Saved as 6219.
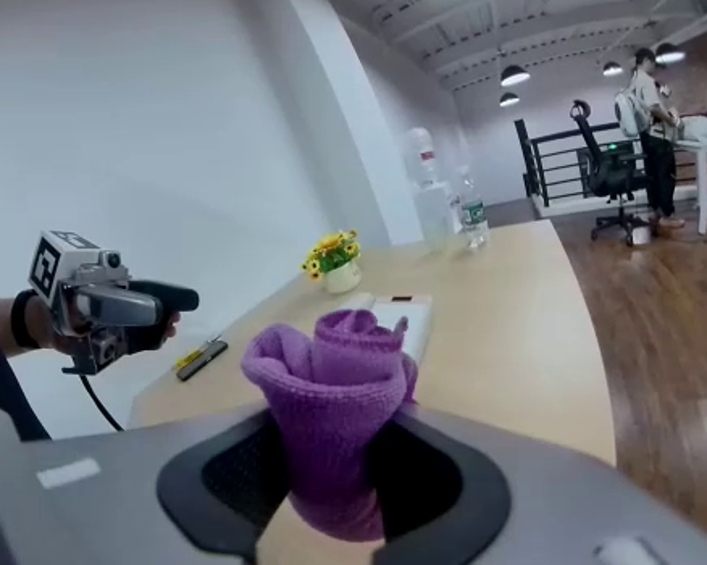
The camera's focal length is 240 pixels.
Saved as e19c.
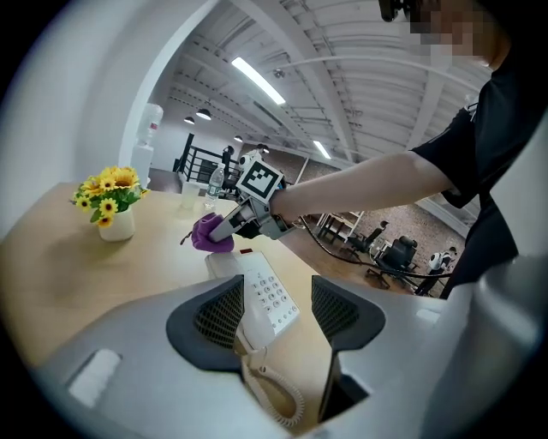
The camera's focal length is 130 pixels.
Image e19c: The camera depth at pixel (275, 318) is 0.23 meters.
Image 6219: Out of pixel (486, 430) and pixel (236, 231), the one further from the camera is pixel (236, 231).
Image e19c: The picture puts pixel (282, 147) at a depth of 5.41 meters.
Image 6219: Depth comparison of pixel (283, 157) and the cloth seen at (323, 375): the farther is pixel (283, 157).
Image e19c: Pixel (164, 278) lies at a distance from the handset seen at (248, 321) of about 0.21 meters.
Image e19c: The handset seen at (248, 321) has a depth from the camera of 0.18 meters.
